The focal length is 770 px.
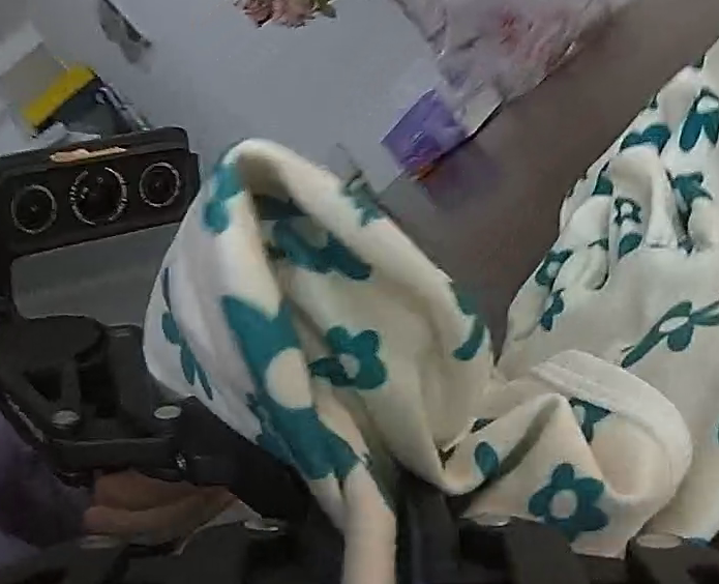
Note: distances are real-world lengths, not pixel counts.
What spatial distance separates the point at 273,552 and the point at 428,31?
1.231 meters

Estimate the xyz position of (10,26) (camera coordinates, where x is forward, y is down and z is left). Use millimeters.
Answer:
(3652, -1415, 1859)

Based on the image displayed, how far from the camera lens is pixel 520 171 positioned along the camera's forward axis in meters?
0.586

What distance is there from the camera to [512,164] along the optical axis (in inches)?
25.01

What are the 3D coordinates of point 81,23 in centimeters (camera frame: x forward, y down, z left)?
(296.6, -112.8, 117.1)

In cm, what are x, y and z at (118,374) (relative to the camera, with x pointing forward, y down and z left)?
(21.9, 2.4, 7.1)

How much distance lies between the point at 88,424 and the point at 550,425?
121 millimetres

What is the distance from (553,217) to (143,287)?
9.50 inches

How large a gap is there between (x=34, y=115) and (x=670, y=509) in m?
3.793

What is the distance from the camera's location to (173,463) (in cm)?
18.7

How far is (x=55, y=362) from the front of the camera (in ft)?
0.721

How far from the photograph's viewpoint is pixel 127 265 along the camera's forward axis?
11.19 inches

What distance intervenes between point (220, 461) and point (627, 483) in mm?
93

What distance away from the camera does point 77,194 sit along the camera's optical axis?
274 mm

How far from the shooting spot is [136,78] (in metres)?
2.987

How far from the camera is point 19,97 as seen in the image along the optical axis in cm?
379.5

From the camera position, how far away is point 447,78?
1.007m
